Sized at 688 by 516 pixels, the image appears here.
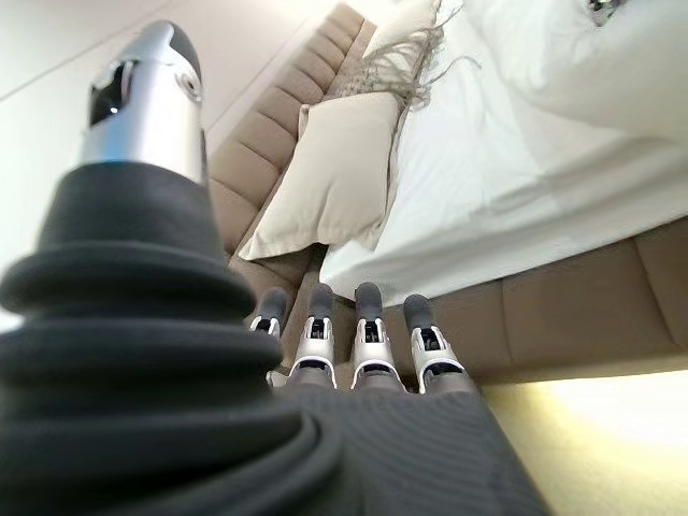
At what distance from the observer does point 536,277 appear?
558mm

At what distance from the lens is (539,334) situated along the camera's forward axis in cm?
51.3

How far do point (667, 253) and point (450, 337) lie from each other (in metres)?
0.323

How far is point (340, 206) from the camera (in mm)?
821

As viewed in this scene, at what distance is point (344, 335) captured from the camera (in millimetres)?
858

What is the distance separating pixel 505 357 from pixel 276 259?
0.573 metres

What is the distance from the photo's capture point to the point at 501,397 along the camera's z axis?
675 millimetres

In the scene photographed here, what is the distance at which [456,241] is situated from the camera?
2.015ft

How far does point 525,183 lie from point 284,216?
55.2cm

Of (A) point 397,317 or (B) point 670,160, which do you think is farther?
(A) point 397,317

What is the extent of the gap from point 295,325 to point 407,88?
2.608 ft

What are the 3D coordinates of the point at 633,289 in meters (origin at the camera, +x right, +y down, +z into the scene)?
(0.404, 0.069, 0.450)

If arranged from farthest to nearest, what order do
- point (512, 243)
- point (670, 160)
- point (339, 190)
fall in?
point (339, 190) > point (512, 243) > point (670, 160)

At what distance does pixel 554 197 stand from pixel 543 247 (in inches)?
3.60

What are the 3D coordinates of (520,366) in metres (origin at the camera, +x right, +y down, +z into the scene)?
(0.301, 0.196, 0.522)

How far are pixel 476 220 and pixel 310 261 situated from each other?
50.1 cm

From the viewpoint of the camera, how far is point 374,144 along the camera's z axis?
2.978ft

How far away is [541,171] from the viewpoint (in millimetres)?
486

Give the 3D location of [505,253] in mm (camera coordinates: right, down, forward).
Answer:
(313, 28, 584)

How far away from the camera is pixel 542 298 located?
535mm

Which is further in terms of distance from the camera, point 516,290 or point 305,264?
point 305,264

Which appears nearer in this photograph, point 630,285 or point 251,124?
point 630,285

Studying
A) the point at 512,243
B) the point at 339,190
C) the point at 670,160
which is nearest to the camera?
the point at 670,160
